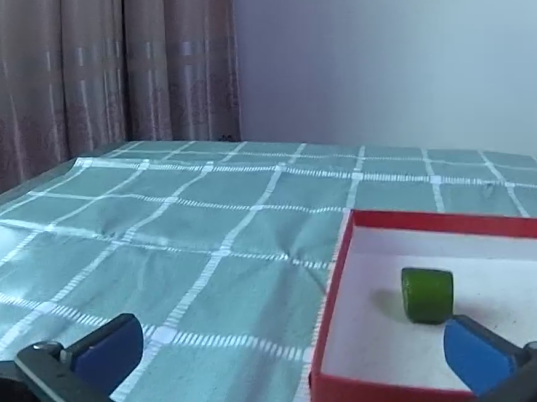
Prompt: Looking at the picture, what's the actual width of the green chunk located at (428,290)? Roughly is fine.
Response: ~3 cm

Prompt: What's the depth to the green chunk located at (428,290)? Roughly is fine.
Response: ~25 cm

